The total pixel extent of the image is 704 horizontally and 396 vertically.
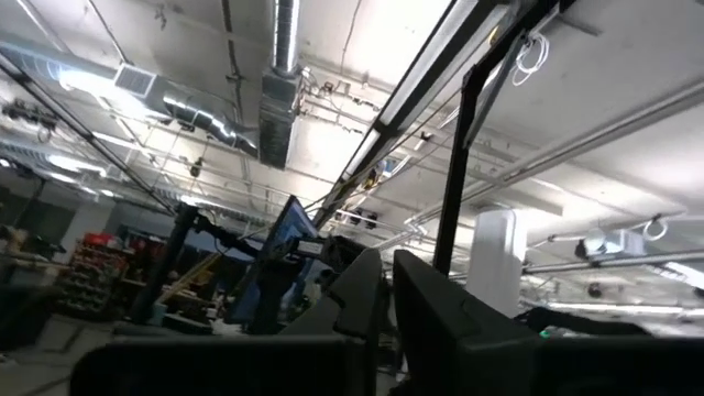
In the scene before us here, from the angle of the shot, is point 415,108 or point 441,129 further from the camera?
point 441,129

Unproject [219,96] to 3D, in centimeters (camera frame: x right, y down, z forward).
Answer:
(-136.8, -106.1, 357.9)

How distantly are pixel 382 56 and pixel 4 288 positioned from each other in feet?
13.548

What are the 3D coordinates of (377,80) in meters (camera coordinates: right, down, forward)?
(0.182, -0.968, 2.858)

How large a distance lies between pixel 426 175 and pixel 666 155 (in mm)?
2067

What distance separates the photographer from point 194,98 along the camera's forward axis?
3404mm

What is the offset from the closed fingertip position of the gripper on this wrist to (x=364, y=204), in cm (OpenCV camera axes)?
(13.0, 1.9, 516.6)

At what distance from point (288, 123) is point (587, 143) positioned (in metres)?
2.490

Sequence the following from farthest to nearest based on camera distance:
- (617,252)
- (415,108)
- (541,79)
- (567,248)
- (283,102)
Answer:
(567,248) > (617,252) > (283,102) > (541,79) > (415,108)

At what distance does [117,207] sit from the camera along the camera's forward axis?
205.36 inches

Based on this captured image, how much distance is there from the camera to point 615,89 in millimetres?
2377

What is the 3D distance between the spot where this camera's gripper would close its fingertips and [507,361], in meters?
0.068

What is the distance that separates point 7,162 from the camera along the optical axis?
4.835 metres

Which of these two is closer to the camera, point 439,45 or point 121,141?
point 439,45

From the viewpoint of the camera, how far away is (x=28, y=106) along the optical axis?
4410mm

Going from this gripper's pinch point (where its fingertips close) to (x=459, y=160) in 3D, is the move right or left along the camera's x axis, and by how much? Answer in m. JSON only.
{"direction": "right", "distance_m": 0.264}

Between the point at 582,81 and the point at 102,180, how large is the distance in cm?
602.3

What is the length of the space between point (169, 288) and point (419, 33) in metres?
2.091

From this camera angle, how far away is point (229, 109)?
3.733 meters

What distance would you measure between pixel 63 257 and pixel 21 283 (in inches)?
51.56

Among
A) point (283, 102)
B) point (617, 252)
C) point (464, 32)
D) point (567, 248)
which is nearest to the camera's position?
point (464, 32)

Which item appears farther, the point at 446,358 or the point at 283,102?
the point at 283,102

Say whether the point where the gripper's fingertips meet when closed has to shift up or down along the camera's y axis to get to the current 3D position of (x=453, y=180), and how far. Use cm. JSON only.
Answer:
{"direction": "up", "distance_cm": 7.2}

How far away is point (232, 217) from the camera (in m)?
5.624

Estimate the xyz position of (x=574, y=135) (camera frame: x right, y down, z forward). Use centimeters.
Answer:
(177.6, -53.1, 285.9)

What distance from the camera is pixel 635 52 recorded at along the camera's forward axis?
210.9 centimetres

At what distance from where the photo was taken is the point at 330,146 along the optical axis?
153.55 inches
